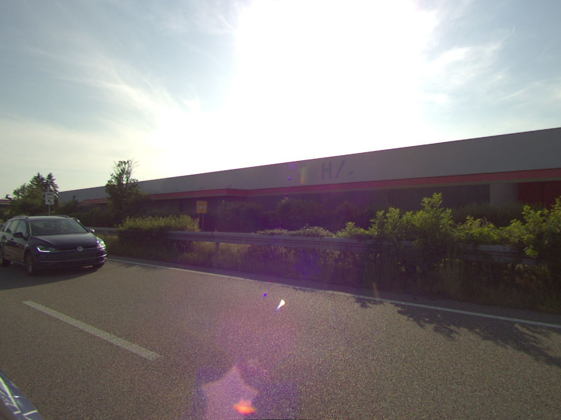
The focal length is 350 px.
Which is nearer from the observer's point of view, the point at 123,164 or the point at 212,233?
the point at 212,233

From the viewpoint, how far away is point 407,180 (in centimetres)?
3831

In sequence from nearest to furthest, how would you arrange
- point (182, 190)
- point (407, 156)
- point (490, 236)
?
point (490, 236)
point (407, 156)
point (182, 190)

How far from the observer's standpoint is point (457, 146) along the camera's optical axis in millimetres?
35063

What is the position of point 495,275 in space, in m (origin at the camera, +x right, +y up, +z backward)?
(3.79, -1.13, -6.20)

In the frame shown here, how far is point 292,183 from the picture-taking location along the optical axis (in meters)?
48.2

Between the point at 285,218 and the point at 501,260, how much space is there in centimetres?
2984

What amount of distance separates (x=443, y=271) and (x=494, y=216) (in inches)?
864

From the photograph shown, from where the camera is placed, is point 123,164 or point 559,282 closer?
point 559,282

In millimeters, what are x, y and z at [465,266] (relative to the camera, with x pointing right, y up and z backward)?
(3342, -1001, -6352)

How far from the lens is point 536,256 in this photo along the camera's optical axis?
5.87 m

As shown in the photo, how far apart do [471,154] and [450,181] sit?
3.13m

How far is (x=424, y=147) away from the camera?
3713 cm

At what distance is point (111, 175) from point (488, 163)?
181ft

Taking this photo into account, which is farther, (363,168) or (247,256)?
(363,168)

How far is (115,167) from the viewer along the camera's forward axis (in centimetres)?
5969

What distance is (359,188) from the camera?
41.9 m

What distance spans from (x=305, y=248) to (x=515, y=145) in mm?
31955

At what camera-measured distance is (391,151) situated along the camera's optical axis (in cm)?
3941

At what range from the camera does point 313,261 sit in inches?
334

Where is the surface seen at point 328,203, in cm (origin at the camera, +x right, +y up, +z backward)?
(608, 83, -4478)

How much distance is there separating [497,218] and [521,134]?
476 inches

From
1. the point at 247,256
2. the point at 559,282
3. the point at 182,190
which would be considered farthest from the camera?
the point at 182,190
